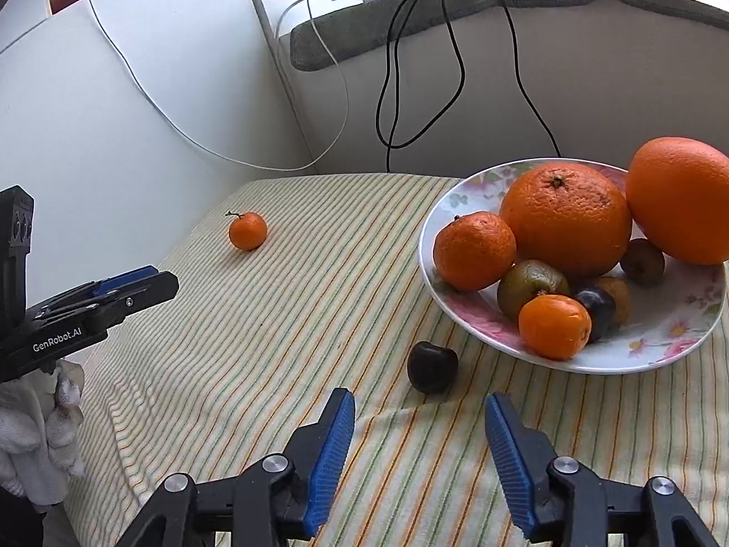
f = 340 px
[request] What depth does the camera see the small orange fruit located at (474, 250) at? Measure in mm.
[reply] 145 millimetres
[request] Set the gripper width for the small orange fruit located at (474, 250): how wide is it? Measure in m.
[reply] 0.038 metres
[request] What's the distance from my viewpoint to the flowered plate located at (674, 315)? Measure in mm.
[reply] 134 millimetres
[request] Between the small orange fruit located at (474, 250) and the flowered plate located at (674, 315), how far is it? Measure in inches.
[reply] 4.2 inches
